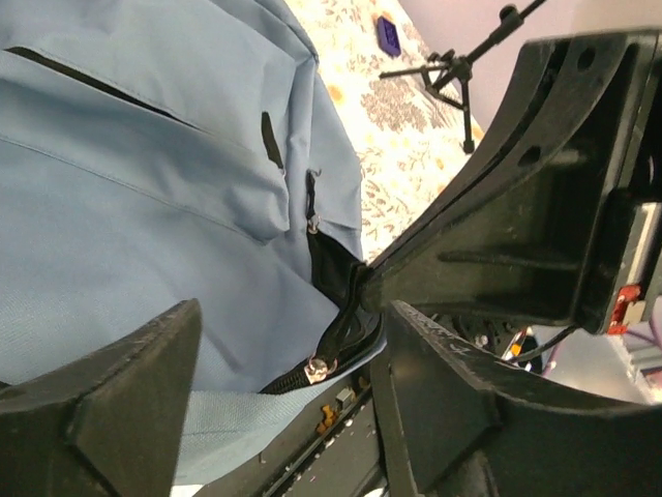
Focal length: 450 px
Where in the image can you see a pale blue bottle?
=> Not in the image
